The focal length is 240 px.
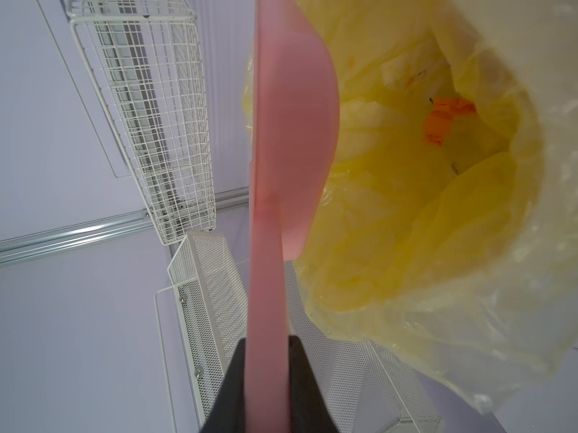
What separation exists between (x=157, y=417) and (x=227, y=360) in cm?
18.8

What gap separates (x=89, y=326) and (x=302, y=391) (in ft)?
1.567

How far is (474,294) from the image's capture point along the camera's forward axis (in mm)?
92

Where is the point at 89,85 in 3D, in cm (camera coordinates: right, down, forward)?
(-26.7, -16.3, 30.2)

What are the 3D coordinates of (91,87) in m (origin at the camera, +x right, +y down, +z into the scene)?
(-0.265, -0.162, 0.305)

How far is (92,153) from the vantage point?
0.368 meters

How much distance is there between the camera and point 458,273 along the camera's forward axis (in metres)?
0.098

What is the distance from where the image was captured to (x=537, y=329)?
0.083m

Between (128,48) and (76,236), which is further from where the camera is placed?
(76,236)

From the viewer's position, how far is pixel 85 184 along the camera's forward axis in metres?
0.400

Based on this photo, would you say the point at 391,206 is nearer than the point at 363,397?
Yes

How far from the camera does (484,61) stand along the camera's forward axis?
0.255 feet

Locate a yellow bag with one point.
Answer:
(399, 224)

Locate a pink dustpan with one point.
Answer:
[292, 123]

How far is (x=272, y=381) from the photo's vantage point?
67 millimetres

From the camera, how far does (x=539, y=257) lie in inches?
3.09

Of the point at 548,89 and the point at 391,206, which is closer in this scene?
the point at 548,89

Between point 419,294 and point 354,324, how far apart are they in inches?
2.55

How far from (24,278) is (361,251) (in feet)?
1.875
